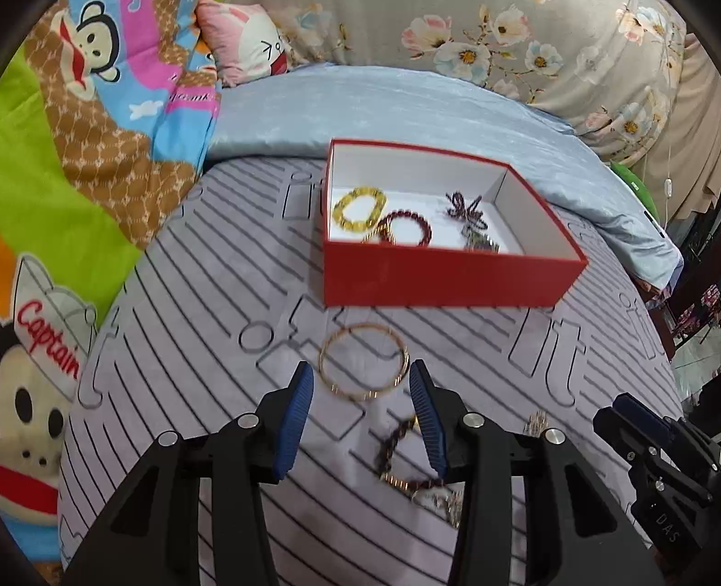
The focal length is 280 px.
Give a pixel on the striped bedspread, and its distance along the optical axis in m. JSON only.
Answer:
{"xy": [199, 271], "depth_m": 0.220}

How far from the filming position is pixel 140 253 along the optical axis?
267 mm

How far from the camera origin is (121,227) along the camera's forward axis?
245 millimetres

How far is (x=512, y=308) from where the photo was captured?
0.750ft

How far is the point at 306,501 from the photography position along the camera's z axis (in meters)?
0.128

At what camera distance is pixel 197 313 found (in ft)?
0.638

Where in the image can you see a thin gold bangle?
(364, 360)

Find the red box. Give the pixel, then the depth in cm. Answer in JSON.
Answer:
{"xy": [442, 280], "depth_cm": 19.4}

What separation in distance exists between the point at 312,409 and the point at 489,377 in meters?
0.128

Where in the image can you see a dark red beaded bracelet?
(406, 227)

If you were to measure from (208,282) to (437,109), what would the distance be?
2.035 ft

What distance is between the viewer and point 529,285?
0.204 metres

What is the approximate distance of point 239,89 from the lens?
1.832ft

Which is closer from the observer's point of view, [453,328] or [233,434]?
[233,434]

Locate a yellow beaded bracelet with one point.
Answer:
[360, 209]

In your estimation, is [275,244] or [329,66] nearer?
[275,244]

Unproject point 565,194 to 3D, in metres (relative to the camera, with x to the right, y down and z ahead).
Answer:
(0.351, -0.168, 0.368)

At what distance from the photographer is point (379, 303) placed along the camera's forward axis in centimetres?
21.3

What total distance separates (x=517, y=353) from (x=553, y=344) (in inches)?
1.88

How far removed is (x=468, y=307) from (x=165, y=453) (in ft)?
0.741

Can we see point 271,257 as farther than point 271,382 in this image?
Yes

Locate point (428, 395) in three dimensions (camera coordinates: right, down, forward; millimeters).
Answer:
(23, 35, 91)
